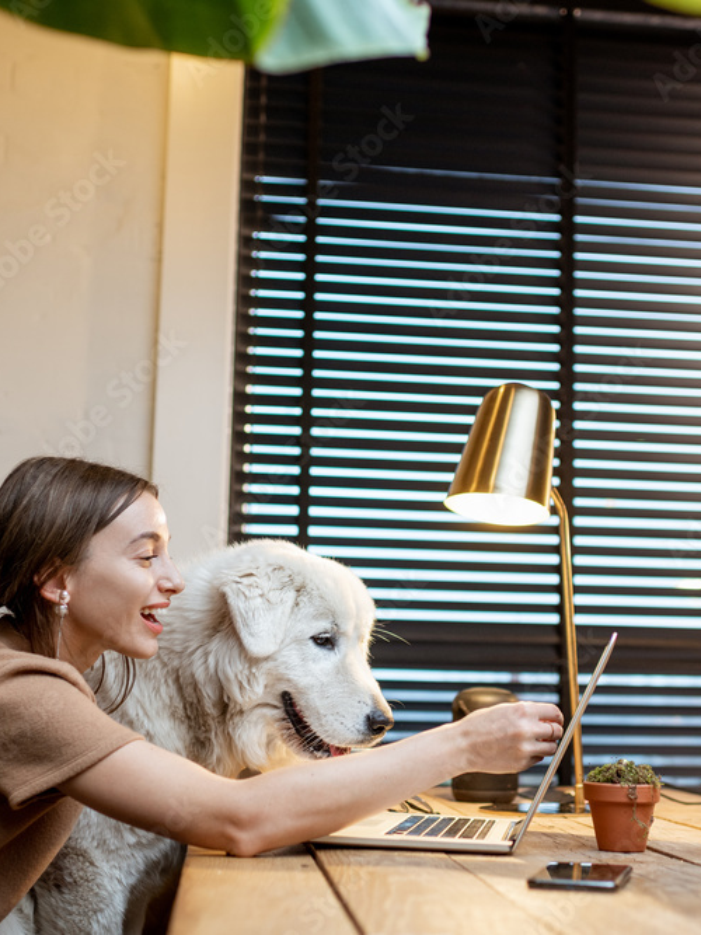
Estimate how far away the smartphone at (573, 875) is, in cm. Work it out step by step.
Edges: (529, 876), (628, 881)
Real size parallel to the image plane ≈ 10.7 cm
Apparent size = √((628 - 529)² + (881 - 876)²) = 99 px
Focal length ≈ 1050 px
Distance from the camera = focal length × real size / apparent size = 1050 × 10.7 / 99 = 113.5 cm
